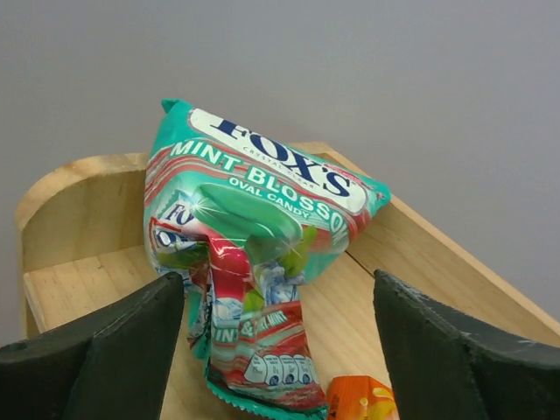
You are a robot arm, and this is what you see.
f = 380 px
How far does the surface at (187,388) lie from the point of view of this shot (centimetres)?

Around 15.6 cm

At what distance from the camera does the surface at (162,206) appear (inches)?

Around 5.7 in

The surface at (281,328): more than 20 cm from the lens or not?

No

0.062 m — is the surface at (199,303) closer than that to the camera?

No

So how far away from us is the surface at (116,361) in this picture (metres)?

Around 0.087 m

